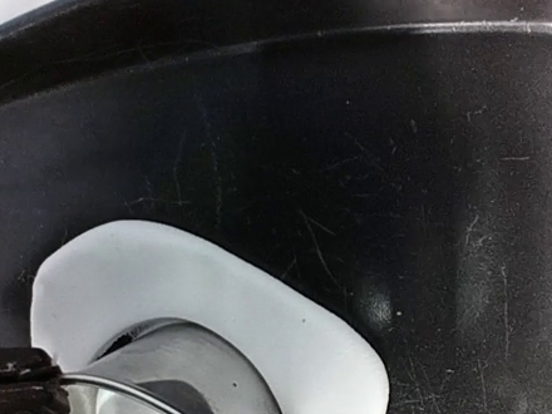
In the real scene, the spot at pixel (516, 79) and the spot at pixel (468, 279) are separated by 0.049m, point to point.
The distance from the camera to the spot at pixel (212, 48) comes out to 0.105m.
Taking depth into account, the spot at pixel (429, 10) and the spot at pixel (221, 218) are 0.072m apart.
From the viewpoint of this photo, the spot at pixel (221, 218) is 0.105m away.
distance from the spot at pixel (363, 202) to the spot at pixel (434, 376) is roughly 0.046m
The camera sees the spot at pixel (434, 376) at a depth of 0.094m.
